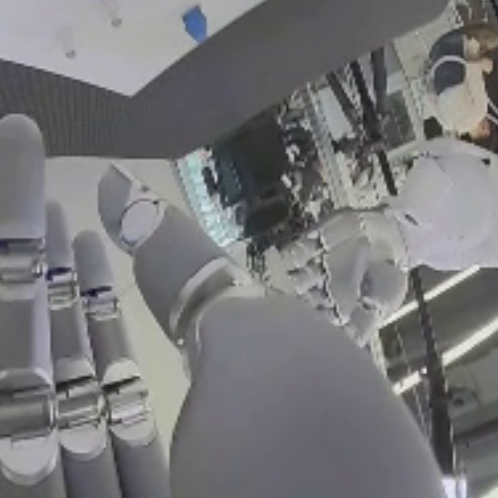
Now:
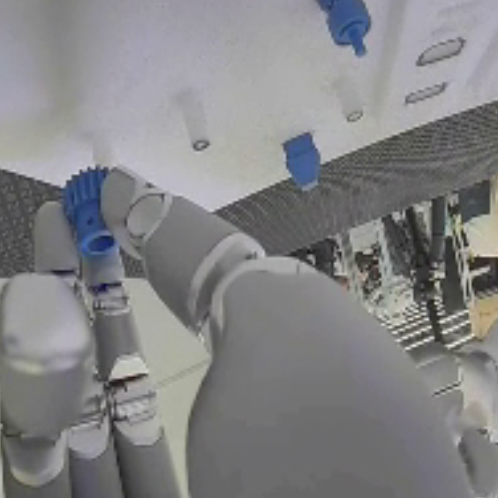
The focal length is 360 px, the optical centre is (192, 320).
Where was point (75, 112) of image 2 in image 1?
[47, 20]
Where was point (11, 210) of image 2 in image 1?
[14, 91]
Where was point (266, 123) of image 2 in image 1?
[160, 6]
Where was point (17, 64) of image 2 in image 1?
[17, 1]
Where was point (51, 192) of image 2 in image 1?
[37, 74]
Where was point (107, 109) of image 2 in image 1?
[63, 15]
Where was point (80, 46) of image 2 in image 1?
out of view
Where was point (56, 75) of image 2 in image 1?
[36, 2]
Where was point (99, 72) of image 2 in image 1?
out of view
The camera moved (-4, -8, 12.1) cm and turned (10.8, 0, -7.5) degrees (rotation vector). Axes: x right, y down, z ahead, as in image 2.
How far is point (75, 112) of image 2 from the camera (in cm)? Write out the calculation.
Same point in image 1: (47, 20)
Lens distortion: too large to triangulate
Depth by eye ~ 12.1 cm
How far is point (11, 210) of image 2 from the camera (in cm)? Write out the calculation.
Same point in image 1: (14, 91)
Lens distortion: too large to triangulate
Depth by eye ~ 17.9 cm
